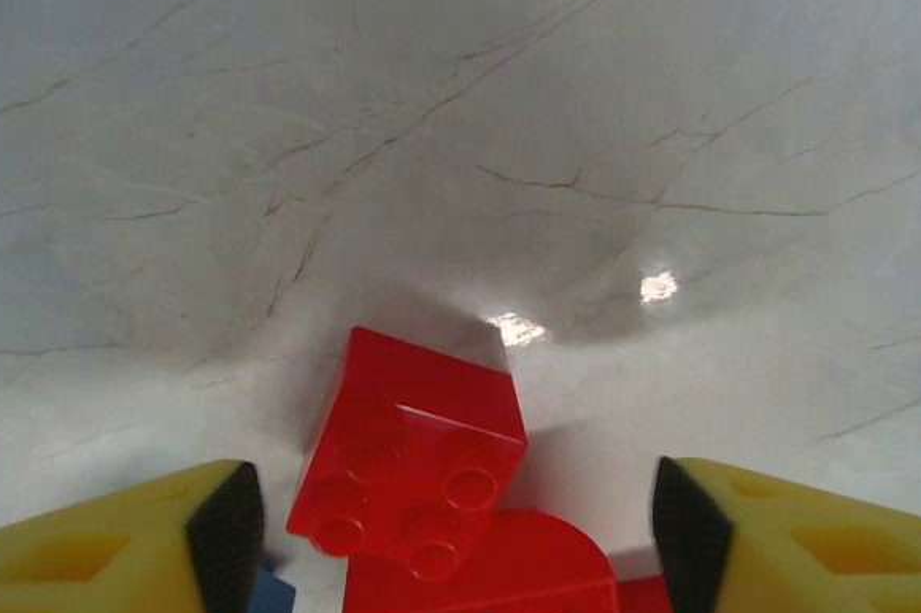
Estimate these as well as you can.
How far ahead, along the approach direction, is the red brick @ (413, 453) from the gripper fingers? 7 mm
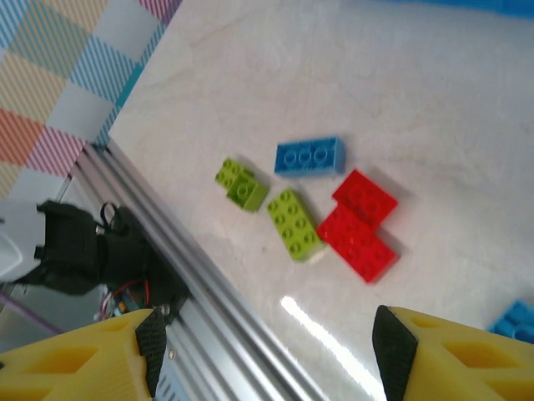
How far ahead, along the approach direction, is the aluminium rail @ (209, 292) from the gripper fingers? 216 mm
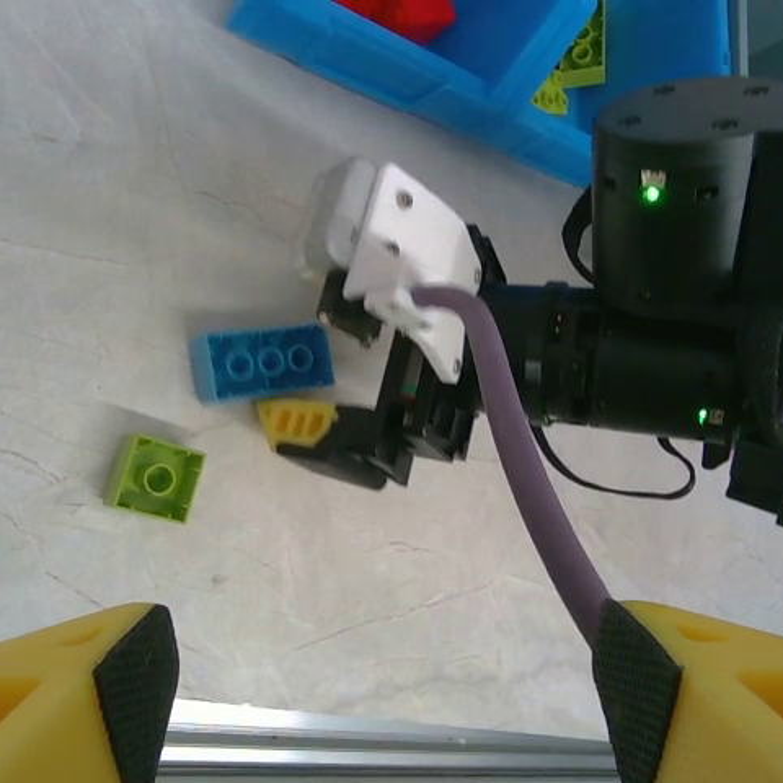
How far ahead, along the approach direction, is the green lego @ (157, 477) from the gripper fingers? 160 mm
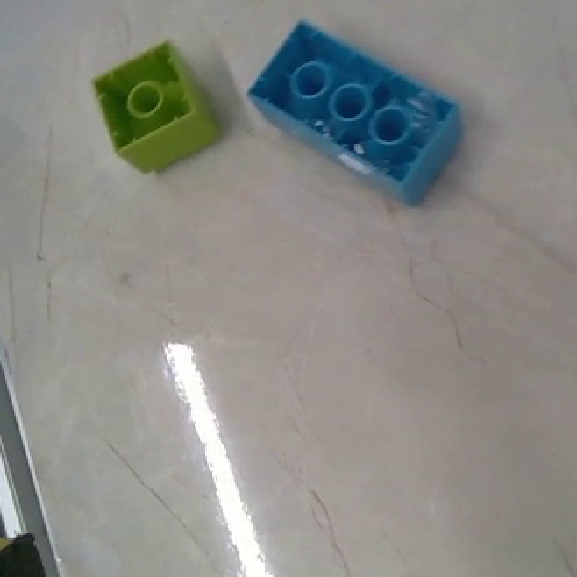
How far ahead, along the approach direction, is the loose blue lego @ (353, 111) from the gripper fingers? 165 mm
